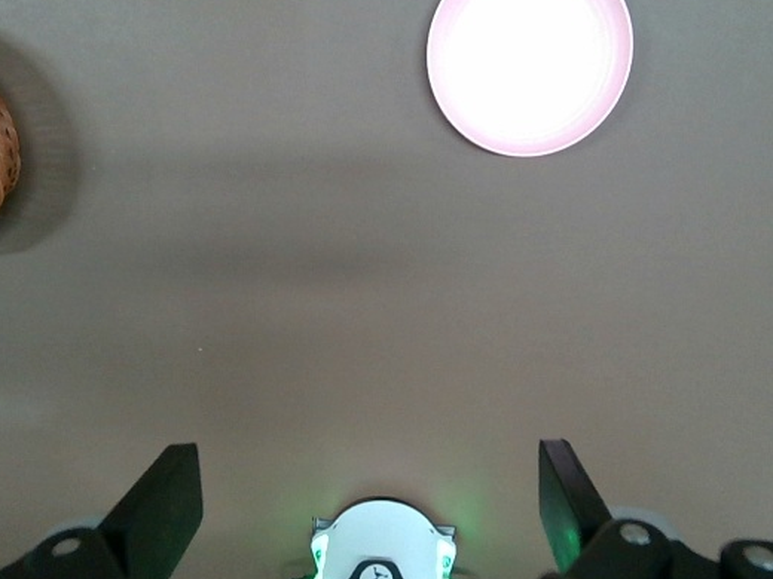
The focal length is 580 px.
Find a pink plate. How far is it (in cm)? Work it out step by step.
Pixel: (531, 27)
Endpoints: (427, 49), (632, 49)
Apparent span = 632 - 427 = 205 px
Physical span: about 19.9 cm
Distance = focal length * physical span / apparent span = 580 * 19.9 / 205 = 56.3 cm
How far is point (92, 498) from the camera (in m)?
0.76
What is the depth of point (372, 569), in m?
0.65
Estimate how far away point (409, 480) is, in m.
0.73
